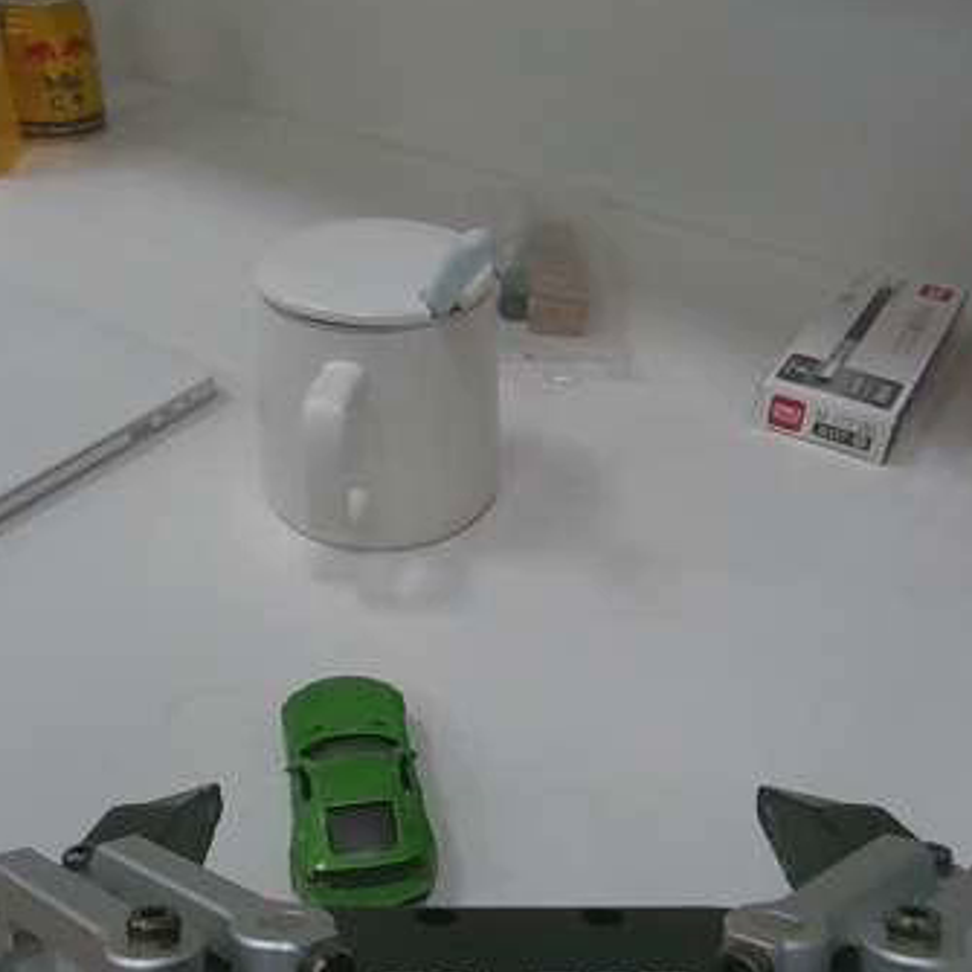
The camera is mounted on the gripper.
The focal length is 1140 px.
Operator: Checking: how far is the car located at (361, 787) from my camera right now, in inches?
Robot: 11.9 inches
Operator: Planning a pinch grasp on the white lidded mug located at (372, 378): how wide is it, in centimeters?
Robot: 8.7 centimeters
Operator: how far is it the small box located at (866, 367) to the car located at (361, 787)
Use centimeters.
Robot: 31.4 centimeters
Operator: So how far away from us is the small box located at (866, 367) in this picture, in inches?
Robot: 19.4 inches
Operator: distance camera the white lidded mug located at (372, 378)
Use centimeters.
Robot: 37.6 centimeters
